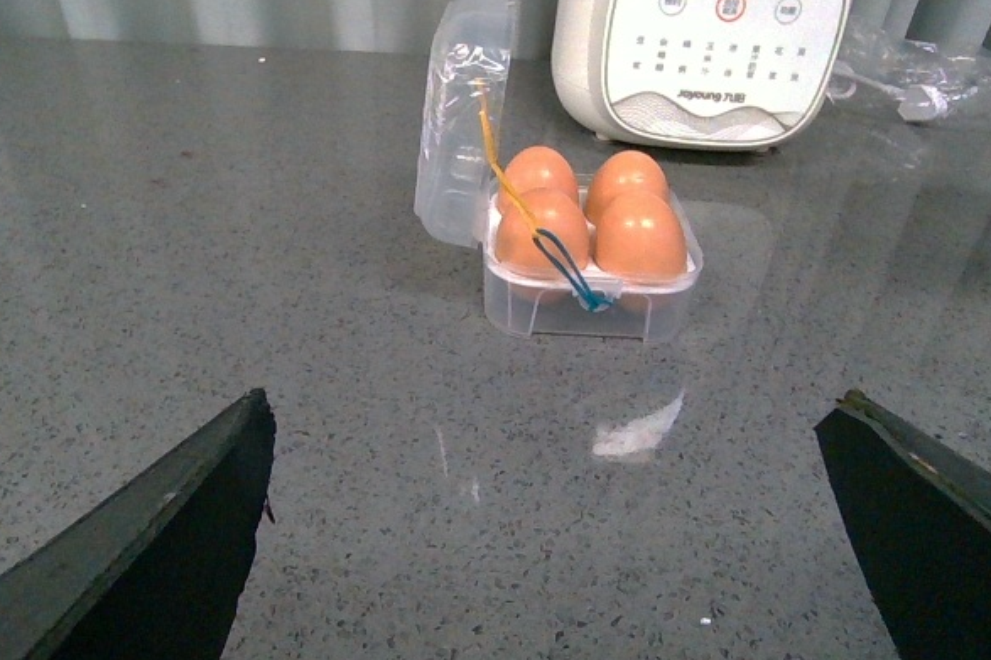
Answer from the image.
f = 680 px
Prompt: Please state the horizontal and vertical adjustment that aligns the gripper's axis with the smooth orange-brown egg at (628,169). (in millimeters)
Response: 62 to the right, 53 down

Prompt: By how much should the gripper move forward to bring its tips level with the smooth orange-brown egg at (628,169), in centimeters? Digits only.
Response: 23.8

